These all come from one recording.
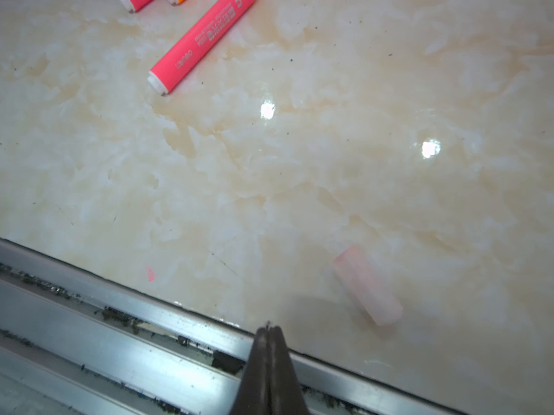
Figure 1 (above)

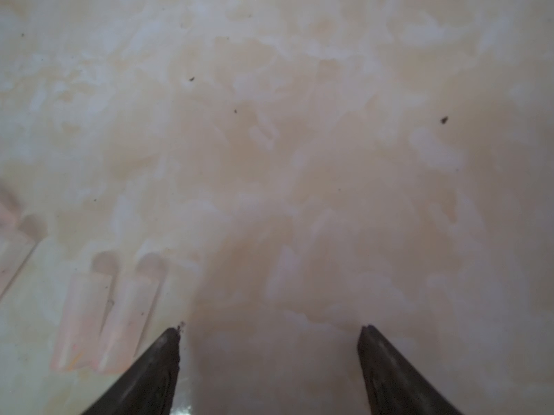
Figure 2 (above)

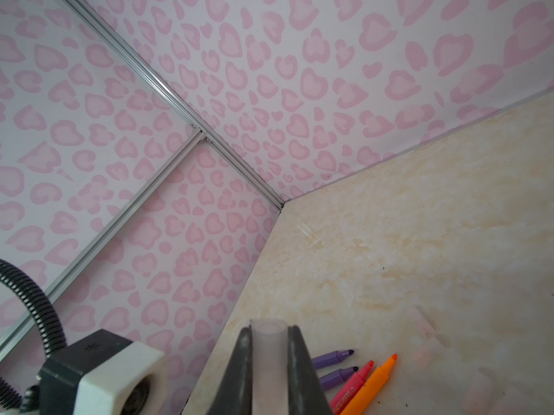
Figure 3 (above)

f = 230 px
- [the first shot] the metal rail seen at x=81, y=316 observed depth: 5.1 inches
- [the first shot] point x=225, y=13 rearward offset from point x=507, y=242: 1.2 inches
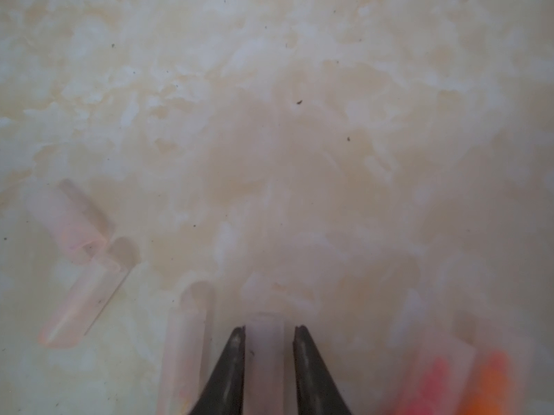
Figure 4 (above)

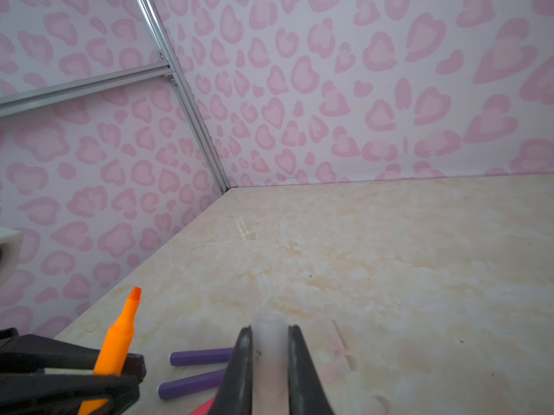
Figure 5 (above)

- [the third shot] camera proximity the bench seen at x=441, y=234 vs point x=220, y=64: The bench seen at x=441, y=234
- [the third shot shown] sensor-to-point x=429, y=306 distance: 12.3 inches
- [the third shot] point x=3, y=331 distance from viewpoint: 18.4 inches
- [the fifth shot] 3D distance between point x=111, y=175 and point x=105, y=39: 12.7 inches
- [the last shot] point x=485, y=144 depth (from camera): 17.3 inches
